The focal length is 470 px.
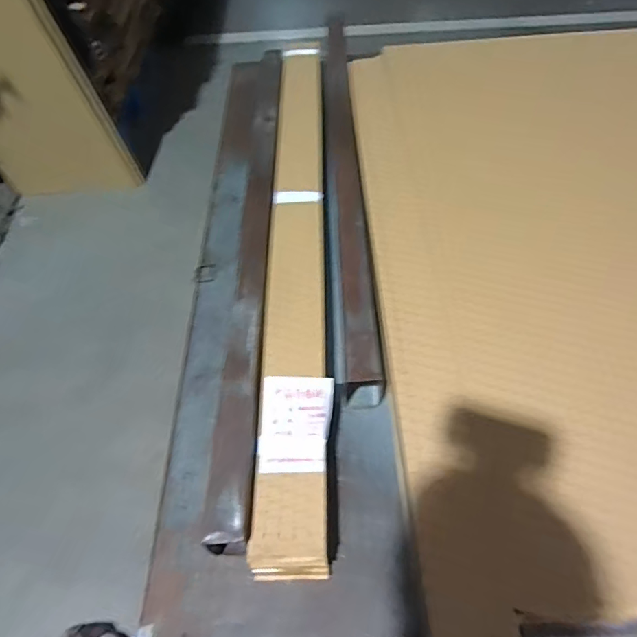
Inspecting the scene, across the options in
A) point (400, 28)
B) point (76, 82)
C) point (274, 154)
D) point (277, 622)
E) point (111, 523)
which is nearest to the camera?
point (277, 622)

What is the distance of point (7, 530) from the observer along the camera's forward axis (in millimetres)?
1304

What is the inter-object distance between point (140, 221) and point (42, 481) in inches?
41.77

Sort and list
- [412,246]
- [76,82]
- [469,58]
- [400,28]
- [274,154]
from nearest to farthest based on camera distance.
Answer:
[412,246] < [274,154] < [469,58] < [76,82] < [400,28]

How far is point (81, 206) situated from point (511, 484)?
204.9cm

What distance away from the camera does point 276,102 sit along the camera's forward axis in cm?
87.3

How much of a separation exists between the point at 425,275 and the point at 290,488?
32.0 centimetres

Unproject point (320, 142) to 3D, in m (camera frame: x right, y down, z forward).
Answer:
(0.004, -0.307, 0.818)

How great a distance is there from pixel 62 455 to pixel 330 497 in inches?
48.06

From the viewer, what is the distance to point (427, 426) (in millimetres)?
501

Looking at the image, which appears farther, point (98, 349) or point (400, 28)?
point (400, 28)

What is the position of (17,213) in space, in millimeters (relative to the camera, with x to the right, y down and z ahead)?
(-1286, -447, 2004)

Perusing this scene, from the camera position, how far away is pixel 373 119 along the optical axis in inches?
33.15

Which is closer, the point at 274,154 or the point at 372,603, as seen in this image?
the point at 372,603

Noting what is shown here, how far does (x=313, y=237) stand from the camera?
0.67 metres

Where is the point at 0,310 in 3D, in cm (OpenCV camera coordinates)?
(-117.4, -2.9, 173.0)

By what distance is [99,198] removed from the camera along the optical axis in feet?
6.60

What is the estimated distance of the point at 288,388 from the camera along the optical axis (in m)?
0.53

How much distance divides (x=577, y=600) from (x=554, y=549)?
4.1 cm

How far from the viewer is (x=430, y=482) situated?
46.1cm

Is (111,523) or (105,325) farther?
(105,325)

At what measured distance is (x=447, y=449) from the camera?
1.586 ft

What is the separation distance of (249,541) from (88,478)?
3.852 feet
